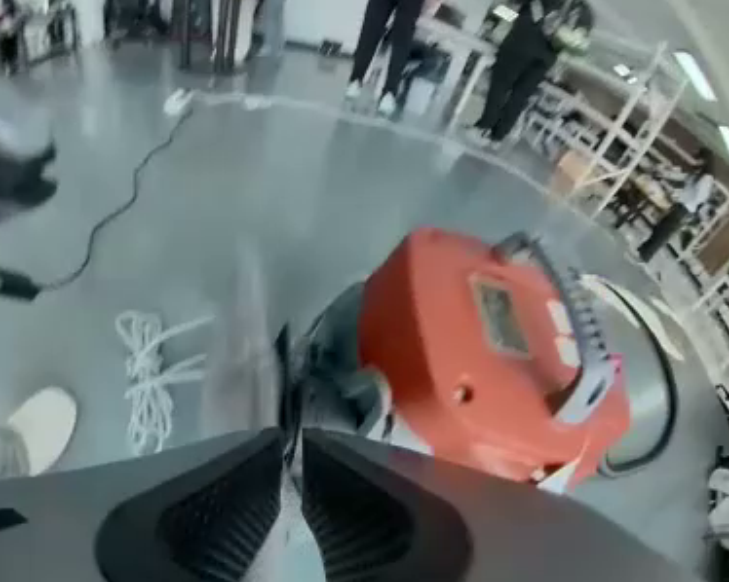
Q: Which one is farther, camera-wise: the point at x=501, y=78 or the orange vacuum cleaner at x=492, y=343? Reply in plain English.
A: In terms of distance to the camera, between the point at x=501, y=78 and the orange vacuum cleaner at x=492, y=343 the larger belongs to the point at x=501, y=78.
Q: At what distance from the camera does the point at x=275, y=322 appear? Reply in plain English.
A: Relative to the camera, the point at x=275, y=322 sits at a depth of 24.1 inches.
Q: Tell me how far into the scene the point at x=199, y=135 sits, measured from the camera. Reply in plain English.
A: Looking through the camera, the point at x=199, y=135 is about 39.3 inches away.
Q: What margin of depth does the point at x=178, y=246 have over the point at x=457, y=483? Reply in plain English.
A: Compared with the point at x=457, y=483, the point at x=178, y=246 is farther from the lens by 21.7 inches.
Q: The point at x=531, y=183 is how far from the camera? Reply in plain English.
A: The point at x=531, y=183 appears at a camera distance of 80.3 inches.
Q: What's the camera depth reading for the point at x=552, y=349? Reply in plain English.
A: In camera coordinates, the point at x=552, y=349 has a depth of 7.5 inches.
